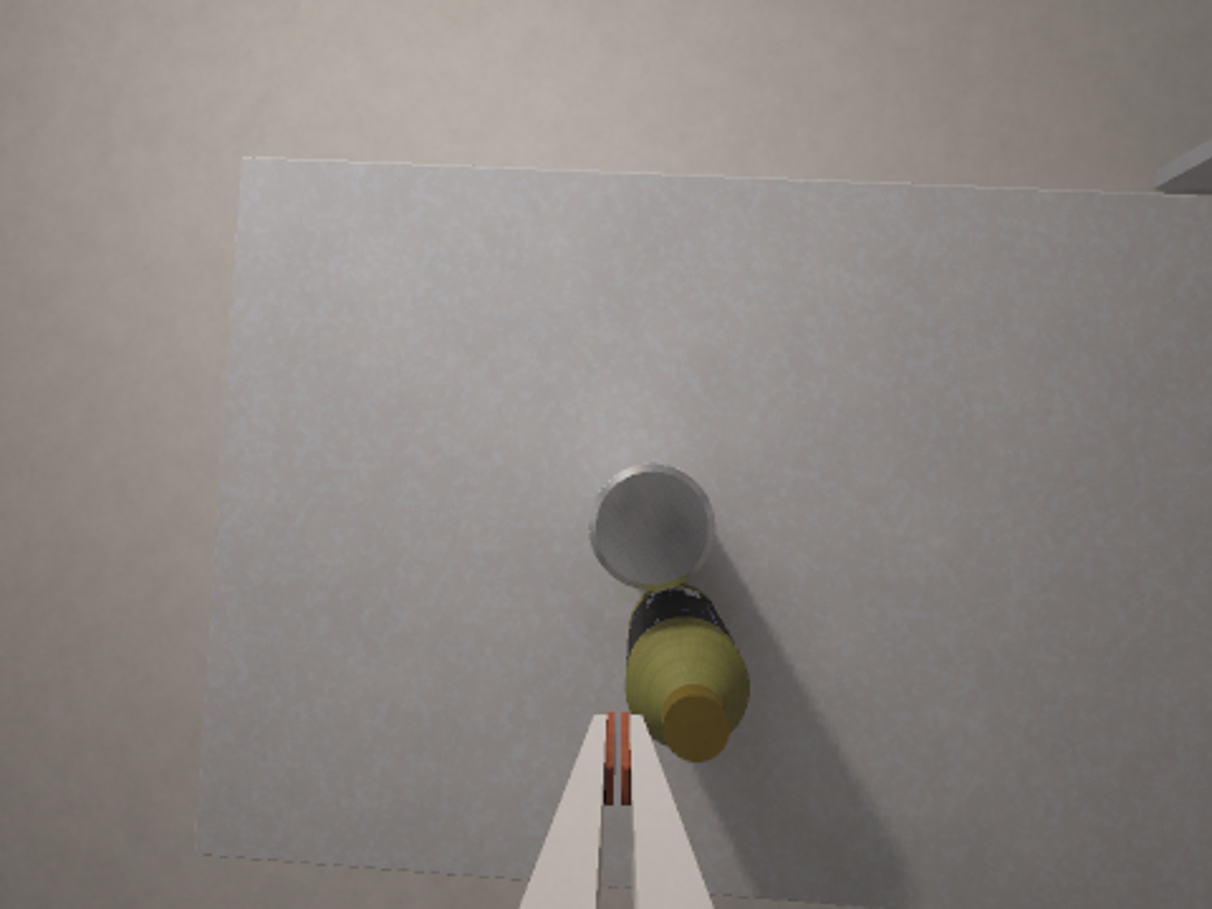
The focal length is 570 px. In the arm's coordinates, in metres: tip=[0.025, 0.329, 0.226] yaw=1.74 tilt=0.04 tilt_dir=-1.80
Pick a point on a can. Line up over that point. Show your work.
Can: pixel (652, 526)
Going straight down, the gripper lands at: (632, 554)
Gap right in the image ≈ 0.011 m
Gap up in the image ≈ 0.014 m
Image right, in the arm's axes = (cos(yaw), sin(yaw)) = (cos(1.74), sin(1.74)) = (-0.168, 0.986)
Image up, in the arm's axes = (-sin(yaw), cos(yaw)) = (-0.986, -0.168)
Move = gap right · image right + gap up · image up = 0.011 · (-0.168, 0.986) + 0.014 · (-0.986, -0.168) = (-0.016, 0.008) m
New position = tip + move = (0.025, 0.329) + (-0.016, 0.008) = (0.009, 0.337) m
Distance to move = √((-0.016)² + 0.008²) = 0.018 m
Lined up before moving (within 0.02 m)? 0.018 < 0.02, so yes
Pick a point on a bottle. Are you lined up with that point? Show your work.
Bottle: pixel (685, 672)
Going straight down, the gripper lands at: (632, 554)
Gap right in the image ≈ 0.026 m
Gap up in the image ≈ -0.055 m
Image right, in the arm's axes = (cos(yaw), sin(yaw)) = (cos(1.74), sin(1.74)) = (-0.168, 0.986)
Image up, in the arm's axes = (-sin(yaw), cos(yaw)) = (-0.986, -0.168)
Move = gap right · image right + gap up · image up = 0.026 · (-0.168, 0.986) + (-0.055) · (-0.986, -0.168) = (0.050, 0.035) m
New position = tip + move = (0.025, 0.329) + (0.050, 0.035) = (0.075, 0.364) m
Distance to move = √(0.050² + 0.035²) = 0.061 m
Lined up (within 0.02 m)? 0.061 ≥ 0.02, so no
